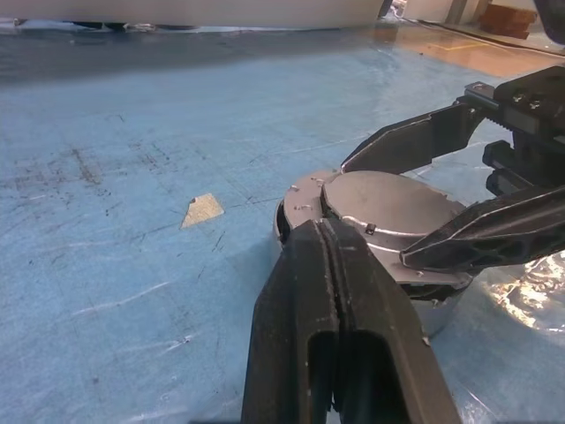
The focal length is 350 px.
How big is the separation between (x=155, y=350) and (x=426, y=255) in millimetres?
111

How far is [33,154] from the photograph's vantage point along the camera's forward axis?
9.90 inches

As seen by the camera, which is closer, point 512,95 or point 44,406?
point 44,406

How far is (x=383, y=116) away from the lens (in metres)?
0.377

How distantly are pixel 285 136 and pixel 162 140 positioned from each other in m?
0.105

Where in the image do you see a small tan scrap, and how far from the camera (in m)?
(203, 208), 0.215 m

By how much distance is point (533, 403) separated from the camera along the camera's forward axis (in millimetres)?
138

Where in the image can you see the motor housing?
(424, 310)

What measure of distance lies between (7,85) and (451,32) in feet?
3.291

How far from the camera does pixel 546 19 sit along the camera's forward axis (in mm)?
132

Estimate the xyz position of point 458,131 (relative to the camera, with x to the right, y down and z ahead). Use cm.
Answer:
(9.0, -4.2, 17.7)

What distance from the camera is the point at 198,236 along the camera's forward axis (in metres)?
0.195

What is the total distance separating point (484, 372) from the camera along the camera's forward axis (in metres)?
0.147

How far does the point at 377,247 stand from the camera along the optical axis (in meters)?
0.141

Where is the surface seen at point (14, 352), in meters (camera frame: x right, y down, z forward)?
(-0.103, 0.054, 0.132)

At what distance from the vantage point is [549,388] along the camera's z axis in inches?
5.67

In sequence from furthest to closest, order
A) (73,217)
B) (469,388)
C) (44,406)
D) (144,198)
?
1. (144,198)
2. (73,217)
3. (469,388)
4. (44,406)

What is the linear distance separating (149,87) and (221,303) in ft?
1.017

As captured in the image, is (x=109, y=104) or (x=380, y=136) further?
(x=109, y=104)
